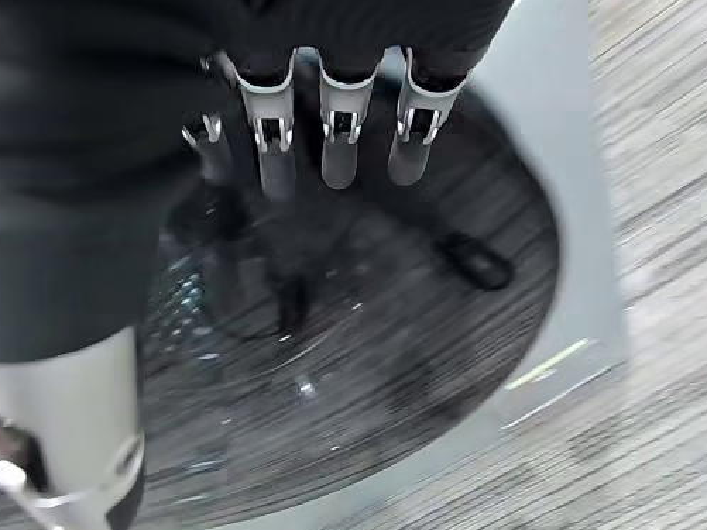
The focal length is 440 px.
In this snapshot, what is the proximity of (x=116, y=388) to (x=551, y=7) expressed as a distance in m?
0.26

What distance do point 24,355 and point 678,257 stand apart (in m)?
0.71

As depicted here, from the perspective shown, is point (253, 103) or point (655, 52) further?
point (655, 52)

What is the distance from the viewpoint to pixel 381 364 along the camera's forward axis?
1.194 ft

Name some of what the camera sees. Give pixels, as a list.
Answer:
- door glass (312, 331)

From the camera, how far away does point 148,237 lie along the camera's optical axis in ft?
0.23

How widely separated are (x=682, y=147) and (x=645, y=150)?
0.141 feet

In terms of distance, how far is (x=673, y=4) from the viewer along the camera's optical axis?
800 millimetres

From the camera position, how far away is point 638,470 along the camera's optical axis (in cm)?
51.8

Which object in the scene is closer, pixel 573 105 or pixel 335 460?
pixel 573 105

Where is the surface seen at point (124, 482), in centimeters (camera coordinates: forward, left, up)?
(8.2, 4.4, -4.2)

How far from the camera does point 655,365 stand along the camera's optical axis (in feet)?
1.84

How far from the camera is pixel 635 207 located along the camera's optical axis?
2.174ft

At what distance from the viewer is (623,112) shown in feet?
2.45

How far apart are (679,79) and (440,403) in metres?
0.66

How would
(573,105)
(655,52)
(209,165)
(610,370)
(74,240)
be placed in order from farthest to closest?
(655,52), (610,370), (573,105), (209,165), (74,240)

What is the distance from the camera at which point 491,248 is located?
30.0 centimetres

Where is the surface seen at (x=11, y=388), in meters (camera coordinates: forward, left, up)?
(0.062, 0.051, -0.018)
